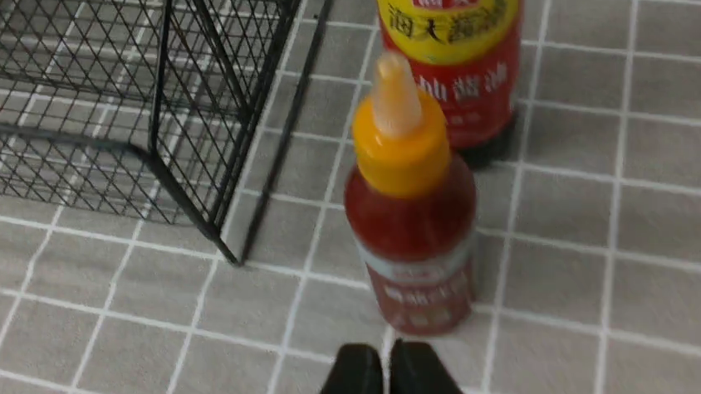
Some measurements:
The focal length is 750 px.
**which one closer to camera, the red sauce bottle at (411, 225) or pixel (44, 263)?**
the red sauce bottle at (411, 225)

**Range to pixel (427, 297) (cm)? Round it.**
around 31 centimeters

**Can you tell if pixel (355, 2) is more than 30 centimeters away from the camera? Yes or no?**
yes

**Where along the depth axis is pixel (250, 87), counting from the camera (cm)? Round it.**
around 44 centimeters

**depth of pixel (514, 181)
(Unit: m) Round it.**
around 0.40 meters

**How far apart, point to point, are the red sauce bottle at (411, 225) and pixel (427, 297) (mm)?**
around 53 millimeters

